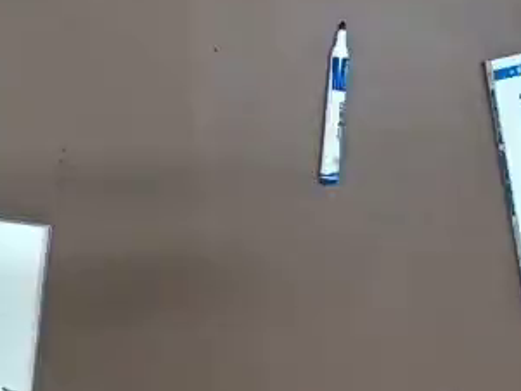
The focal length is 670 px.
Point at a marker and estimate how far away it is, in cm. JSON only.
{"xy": [341, 57], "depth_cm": 56.4}
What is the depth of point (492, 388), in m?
0.606
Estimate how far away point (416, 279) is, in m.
0.594
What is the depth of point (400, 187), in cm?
58.6
